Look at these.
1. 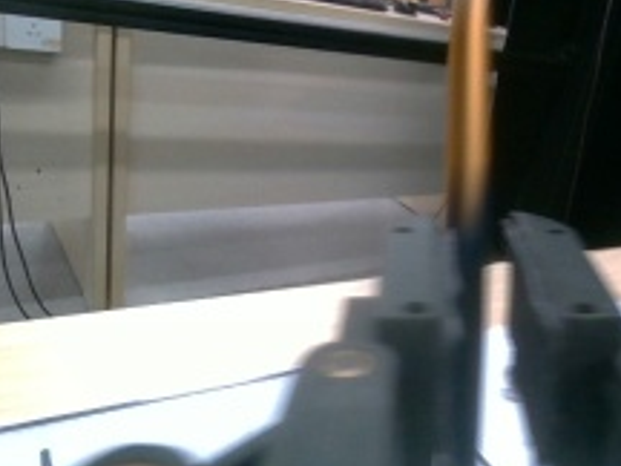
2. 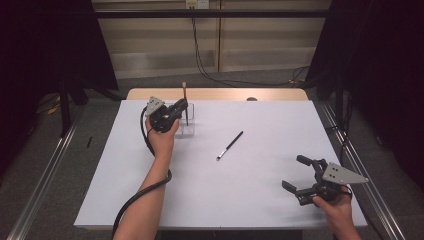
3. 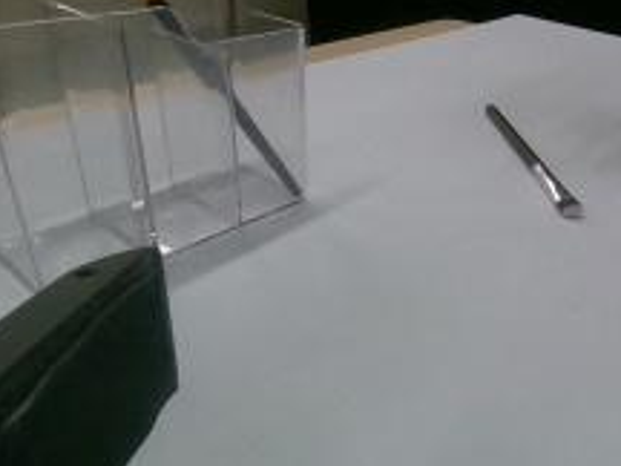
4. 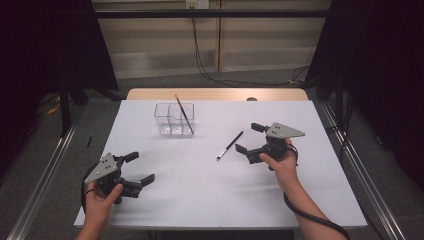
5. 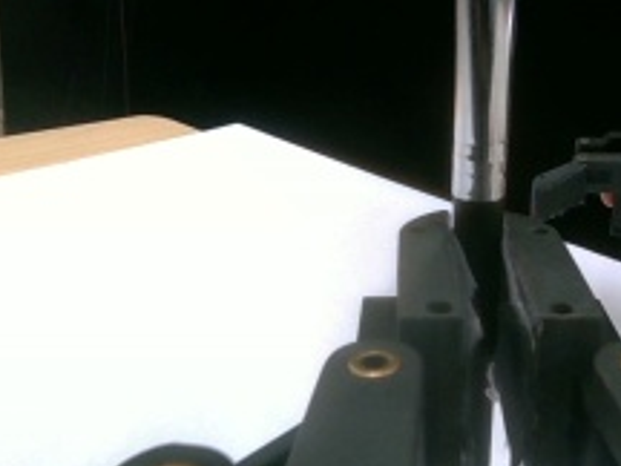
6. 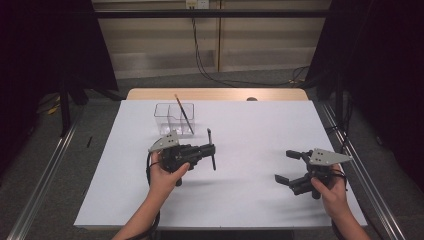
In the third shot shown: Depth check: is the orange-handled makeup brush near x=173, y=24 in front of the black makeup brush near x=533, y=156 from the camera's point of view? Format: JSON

{"estimate": true}

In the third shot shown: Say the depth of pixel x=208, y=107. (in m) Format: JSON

{"estimate_m": 0.26}

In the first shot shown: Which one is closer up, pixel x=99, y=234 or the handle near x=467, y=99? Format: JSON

{"estimate": "handle near x=467, y=99"}

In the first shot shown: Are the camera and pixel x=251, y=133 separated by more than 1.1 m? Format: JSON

{"estimate": true}

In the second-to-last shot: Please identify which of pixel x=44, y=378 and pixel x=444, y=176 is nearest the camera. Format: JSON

{"estimate": "pixel x=44, y=378"}

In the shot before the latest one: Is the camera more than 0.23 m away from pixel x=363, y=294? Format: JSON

{"estimate": true}

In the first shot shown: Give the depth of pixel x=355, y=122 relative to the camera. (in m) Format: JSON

{"estimate_m": 1.64}

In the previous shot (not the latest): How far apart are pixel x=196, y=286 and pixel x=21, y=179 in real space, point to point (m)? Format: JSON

{"estimate_m": 0.16}

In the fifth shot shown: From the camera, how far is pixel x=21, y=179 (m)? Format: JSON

{"estimate_m": 0.43}

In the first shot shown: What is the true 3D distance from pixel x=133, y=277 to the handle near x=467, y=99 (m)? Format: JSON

{"estimate_m": 1.59}

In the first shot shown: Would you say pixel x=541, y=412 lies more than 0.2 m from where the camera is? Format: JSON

{"estimate": false}

